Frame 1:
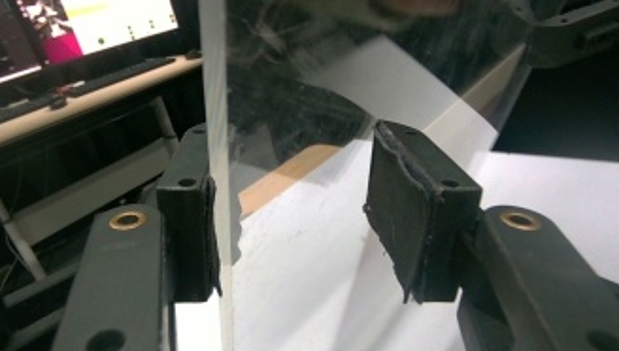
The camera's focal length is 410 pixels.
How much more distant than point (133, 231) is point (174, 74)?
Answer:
~1.3 m
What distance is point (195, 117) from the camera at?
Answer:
~2.4 m
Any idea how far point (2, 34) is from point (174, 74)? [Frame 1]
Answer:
~0.6 m
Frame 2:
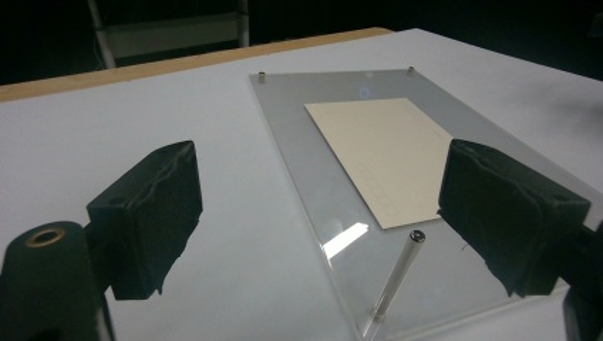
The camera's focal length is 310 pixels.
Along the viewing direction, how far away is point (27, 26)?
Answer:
~1.3 m
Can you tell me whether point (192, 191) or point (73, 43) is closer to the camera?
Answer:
point (192, 191)
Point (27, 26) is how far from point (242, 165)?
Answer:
~1.6 m
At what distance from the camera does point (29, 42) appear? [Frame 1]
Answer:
~1.4 m
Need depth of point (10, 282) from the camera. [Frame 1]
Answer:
~1.6 m
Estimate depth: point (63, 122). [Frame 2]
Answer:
~0.3 m
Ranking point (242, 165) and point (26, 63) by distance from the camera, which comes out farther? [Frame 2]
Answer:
point (26, 63)
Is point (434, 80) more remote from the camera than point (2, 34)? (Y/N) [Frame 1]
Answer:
N
